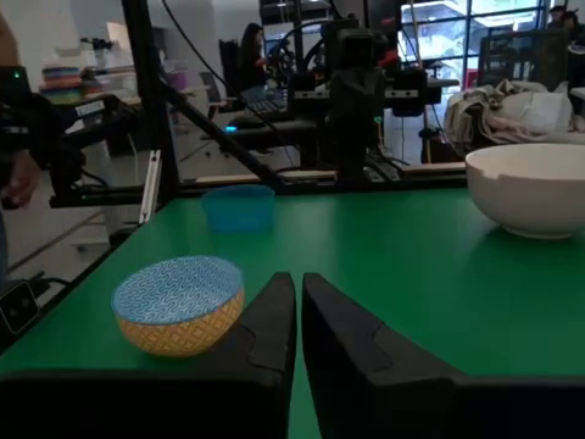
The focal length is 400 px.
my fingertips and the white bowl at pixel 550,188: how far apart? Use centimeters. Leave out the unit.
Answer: 44.1
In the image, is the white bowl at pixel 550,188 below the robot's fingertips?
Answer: no
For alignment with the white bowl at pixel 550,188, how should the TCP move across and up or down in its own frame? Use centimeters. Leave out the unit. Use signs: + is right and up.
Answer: (30.4, -5.9)
